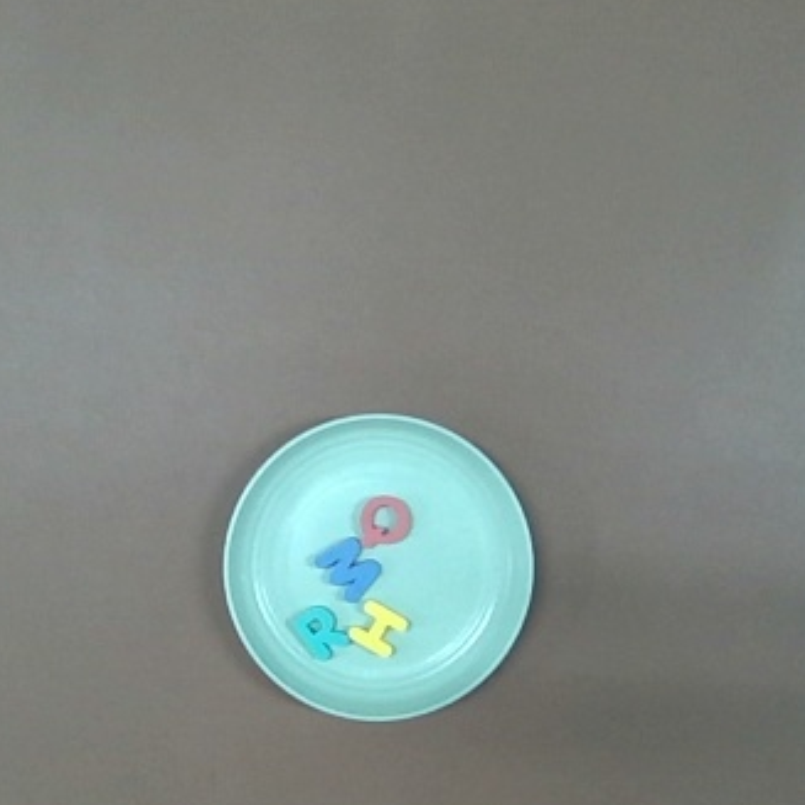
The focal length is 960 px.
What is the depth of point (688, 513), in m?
0.637
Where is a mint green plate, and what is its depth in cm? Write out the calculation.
Pixel: (459, 577)
Endpoints: (225, 567), (532, 567)
Size in pixels = 532 - 225 = 307 px
Actual size: about 19.9 cm
Distance from the camera = focal length * actual size / size in pixels = 960 * 19.9 / 307 = 62.2 cm
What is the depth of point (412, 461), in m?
0.628
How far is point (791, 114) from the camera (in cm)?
61.3
